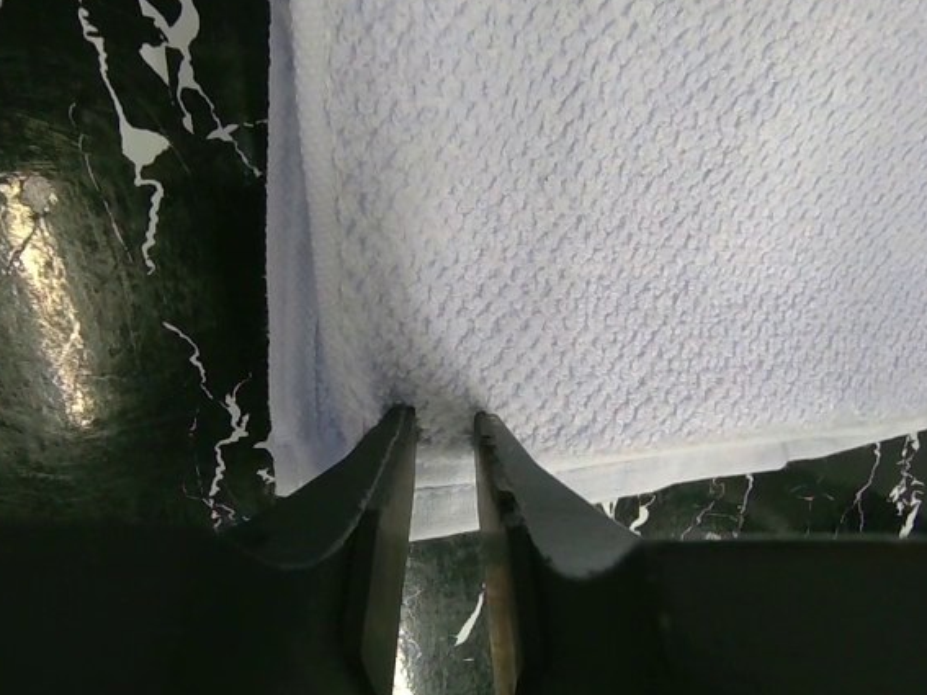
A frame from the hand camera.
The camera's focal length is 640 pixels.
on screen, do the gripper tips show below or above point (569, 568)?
The gripper tips appear above point (569, 568) in the picture.
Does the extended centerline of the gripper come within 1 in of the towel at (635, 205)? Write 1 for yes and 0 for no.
0
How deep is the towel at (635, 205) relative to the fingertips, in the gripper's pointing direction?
Still 0.042 m.
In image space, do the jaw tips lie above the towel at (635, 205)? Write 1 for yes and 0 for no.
0.
